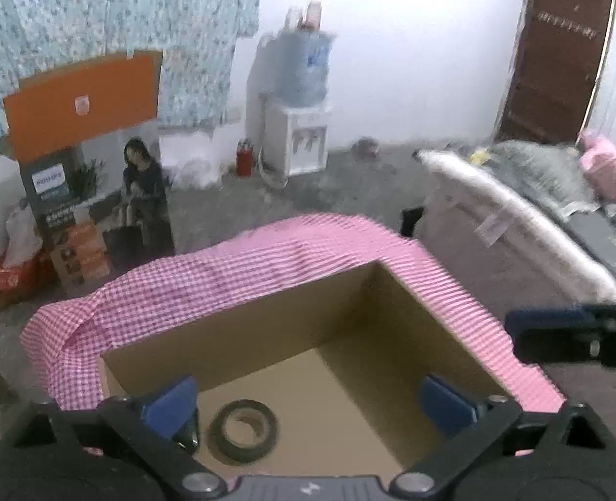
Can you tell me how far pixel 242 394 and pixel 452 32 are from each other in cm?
249.6

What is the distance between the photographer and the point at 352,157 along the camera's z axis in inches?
83.36

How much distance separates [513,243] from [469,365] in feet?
1.584

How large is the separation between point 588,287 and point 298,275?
0.543 meters

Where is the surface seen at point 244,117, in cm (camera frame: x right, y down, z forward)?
(-32.8, -70.3, 179.6)

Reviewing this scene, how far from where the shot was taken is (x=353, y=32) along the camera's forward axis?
1.726 meters

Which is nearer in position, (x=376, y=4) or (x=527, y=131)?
(x=376, y=4)

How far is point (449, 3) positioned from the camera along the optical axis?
1.816 m

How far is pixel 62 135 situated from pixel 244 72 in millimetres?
1070

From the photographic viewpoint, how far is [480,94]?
240.5 cm

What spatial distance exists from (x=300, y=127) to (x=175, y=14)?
33.05 inches

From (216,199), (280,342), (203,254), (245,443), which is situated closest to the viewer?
(245,443)

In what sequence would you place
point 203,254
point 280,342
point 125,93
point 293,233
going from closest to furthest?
point 280,342 → point 203,254 → point 293,233 → point 125,93

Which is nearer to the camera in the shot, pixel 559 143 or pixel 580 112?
pixel 580 112

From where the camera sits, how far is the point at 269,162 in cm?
189.8

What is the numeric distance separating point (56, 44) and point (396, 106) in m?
1.933

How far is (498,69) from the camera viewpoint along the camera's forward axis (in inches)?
91.48

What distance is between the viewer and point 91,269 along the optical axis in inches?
43.13

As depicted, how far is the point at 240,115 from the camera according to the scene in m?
1.779

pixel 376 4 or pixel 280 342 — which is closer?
pixel 280 342

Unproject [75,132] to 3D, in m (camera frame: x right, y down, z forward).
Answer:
(-0.659, -0.357, 0.846)

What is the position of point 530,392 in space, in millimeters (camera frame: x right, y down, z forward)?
(301, 182, 392)

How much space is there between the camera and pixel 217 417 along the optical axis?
0.338 meters
